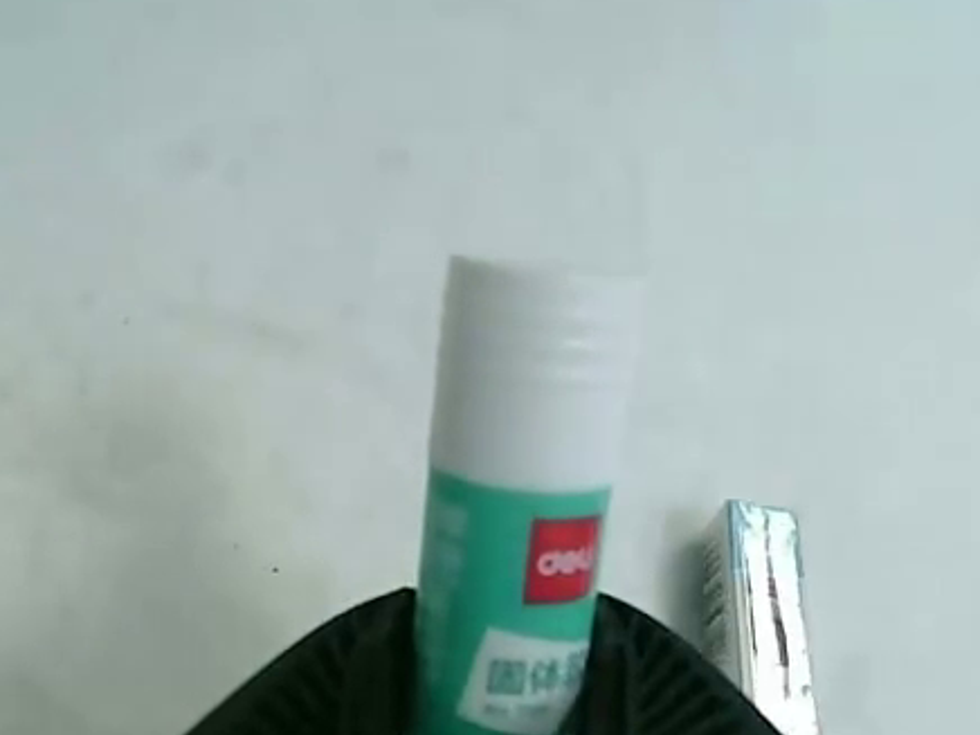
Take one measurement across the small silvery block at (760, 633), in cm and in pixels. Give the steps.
Physical size ≈ 2.1 cm
Edge pixels: (701, 640), (806, 628)
Apparent size = √((806 - 701)² + (640 - 628)²) = 106 px
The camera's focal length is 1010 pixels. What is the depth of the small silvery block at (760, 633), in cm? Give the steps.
Depth = focal length × physical size / apparent size = 1010 × 2.1 / 106 = 20.0 cm
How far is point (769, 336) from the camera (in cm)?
26.4
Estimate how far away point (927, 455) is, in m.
0.26
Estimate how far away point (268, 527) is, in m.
0.20
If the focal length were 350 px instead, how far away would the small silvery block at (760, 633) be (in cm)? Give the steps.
Depth = focal length × physical size / apparent size = 350 × 2.1 / 106 = 6.9 cm
